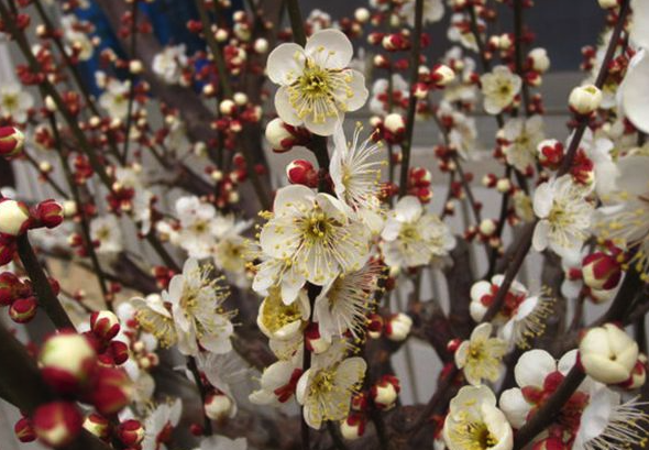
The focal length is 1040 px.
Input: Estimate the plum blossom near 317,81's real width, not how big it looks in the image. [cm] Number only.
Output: 2.3
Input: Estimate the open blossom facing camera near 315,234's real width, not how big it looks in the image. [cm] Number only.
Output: 2.4
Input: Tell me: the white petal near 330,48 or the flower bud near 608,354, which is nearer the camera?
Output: flower bud
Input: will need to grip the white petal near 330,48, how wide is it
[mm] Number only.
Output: 11
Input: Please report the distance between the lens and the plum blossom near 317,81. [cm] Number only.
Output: 24.4
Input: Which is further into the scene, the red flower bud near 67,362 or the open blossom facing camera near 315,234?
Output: open blossom facing camera
